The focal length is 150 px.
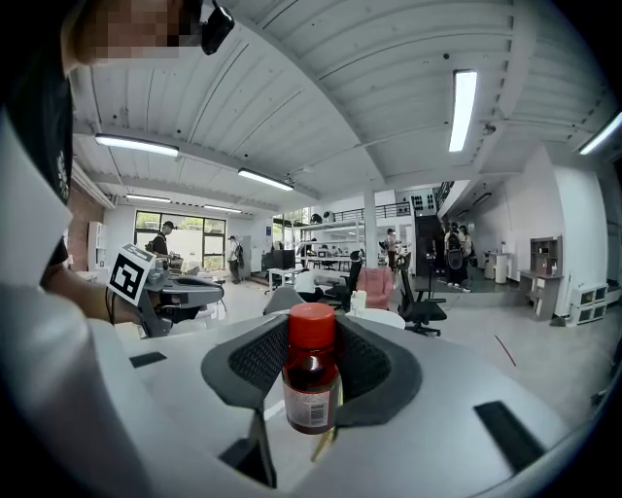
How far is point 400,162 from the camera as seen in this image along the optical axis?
243.5cm

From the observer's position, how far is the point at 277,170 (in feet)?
9.589

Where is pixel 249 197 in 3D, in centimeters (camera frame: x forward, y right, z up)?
(432.8, -198.1, 149.4)

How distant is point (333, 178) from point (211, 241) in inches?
187.26

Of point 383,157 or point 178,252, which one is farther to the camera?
point 178,252

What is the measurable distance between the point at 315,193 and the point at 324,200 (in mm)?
341

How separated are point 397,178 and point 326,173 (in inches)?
63.84

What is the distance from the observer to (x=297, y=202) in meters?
4.838

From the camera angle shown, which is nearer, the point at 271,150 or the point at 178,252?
the point at 271,150

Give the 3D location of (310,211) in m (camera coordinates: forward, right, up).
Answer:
(5.500, -0.066, 1.282)

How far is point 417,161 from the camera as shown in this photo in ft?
7.531

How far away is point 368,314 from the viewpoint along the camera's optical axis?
1.207 m

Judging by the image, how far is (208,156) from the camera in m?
1.928

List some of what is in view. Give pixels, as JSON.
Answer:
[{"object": "small bottle", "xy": [311, 383]}]

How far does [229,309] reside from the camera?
288.6cm

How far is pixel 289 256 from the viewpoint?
141.21 inches

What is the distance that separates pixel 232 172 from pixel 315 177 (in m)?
1.878

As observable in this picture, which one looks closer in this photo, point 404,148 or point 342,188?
point 404,148
